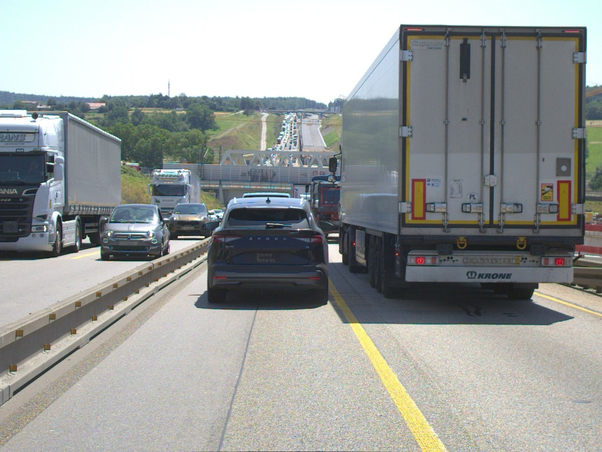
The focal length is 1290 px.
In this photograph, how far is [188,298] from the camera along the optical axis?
20085 mm

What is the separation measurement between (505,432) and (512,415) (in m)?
0.76

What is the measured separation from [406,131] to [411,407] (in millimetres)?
8493

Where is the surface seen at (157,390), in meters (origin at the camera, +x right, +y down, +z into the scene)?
(-1.15, 1.31, 10.38)

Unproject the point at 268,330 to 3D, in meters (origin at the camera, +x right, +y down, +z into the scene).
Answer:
(-0.39, 1.23, 15.23)

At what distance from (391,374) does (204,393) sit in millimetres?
1987

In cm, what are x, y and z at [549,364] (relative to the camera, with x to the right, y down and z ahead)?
(238, 132, 1237)

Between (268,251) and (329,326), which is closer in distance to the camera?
(329,326)

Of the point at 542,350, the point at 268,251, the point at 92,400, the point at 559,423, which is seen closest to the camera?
the point at 559,423

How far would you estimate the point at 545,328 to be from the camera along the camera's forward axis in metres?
15.9

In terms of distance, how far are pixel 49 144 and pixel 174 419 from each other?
87.4ft

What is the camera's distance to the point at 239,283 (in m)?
18.1

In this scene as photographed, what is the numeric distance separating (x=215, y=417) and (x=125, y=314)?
696 centimetres

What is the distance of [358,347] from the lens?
13.5 metres

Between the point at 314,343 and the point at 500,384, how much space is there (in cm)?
335

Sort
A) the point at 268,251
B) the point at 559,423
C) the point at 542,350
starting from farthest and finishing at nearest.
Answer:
the point at 268,251 → the point at 542,350 → the point at 559,423

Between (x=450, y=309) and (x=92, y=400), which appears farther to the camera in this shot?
(x=450, y=309)

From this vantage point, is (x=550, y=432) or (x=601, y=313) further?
(x=601, y=313)

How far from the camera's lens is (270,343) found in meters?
13.8

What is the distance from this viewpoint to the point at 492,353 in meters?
13.2

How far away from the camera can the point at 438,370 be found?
11700mm

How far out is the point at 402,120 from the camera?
753 inches

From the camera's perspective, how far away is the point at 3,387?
9.48 m
